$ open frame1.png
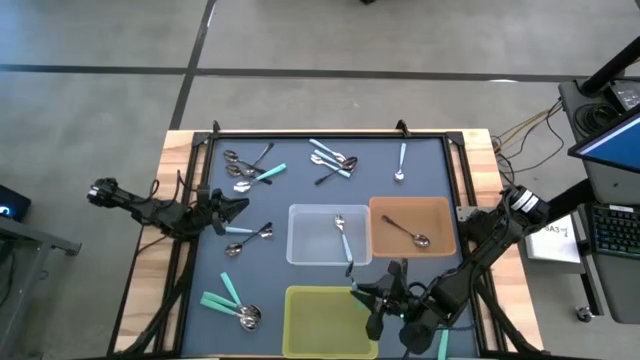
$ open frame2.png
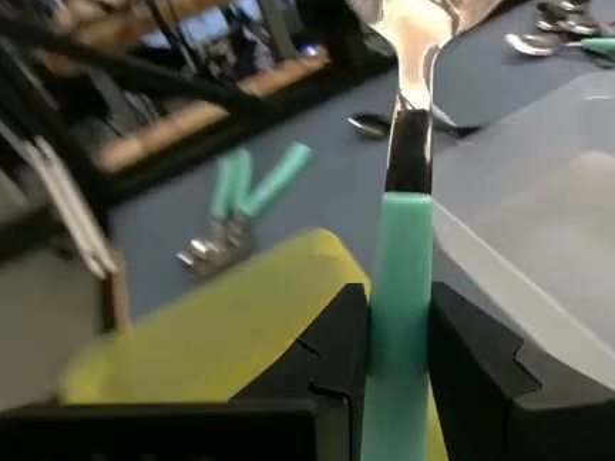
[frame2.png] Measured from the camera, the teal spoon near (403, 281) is 3.8 inches away.
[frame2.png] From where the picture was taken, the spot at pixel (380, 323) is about 3.7 inches away.
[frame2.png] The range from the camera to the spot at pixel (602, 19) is 20.7 inches.
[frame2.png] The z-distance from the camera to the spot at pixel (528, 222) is 13.3 inches.
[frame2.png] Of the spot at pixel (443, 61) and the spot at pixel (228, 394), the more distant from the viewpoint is the spot at pixel (443, 61).
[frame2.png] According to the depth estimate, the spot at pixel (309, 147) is 21.0 inches from the camera.
